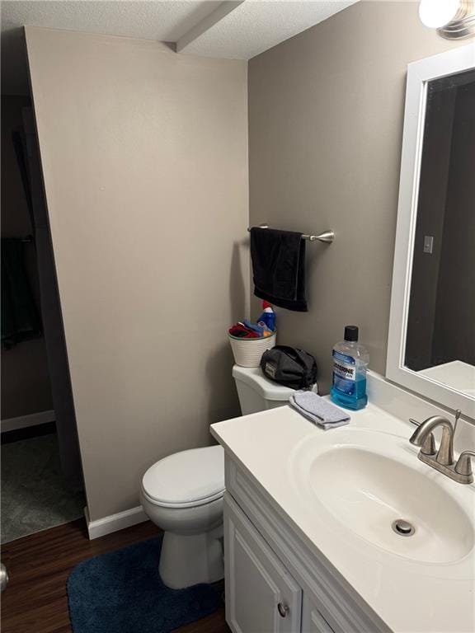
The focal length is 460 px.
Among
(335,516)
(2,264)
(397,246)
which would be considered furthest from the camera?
(2,264)

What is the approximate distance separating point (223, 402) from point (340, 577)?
1.44 metres

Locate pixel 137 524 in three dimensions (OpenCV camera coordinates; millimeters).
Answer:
(-471, 980, 2156)

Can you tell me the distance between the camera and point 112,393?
78.2 inches

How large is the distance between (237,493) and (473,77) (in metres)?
1.24

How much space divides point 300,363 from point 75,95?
128cm

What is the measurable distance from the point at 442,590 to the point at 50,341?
1.88 meters

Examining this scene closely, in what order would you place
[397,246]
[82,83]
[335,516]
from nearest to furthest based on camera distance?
[335,516] → [397,246] → [82,83]

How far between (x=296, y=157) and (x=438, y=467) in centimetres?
116

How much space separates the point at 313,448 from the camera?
1.26m

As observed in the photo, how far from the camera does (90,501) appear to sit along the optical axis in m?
2.05

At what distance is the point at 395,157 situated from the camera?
4.29 ft

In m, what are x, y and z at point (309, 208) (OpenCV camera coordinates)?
(0.26, -0.40, 1.68)

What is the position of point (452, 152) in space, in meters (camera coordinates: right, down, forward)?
(0.54, -0.41, 1.16)

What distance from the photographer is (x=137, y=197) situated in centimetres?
185

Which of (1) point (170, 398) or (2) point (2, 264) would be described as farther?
(2) point (2, 264)

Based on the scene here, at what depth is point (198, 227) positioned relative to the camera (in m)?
2.00

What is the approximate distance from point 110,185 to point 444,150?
1.20 meters

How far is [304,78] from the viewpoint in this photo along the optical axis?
63.2 inches

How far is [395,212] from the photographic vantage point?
4.37 ft

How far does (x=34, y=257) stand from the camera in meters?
2.84

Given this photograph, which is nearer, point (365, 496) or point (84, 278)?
point (365, 496)

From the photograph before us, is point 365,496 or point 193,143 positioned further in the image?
point 193,143
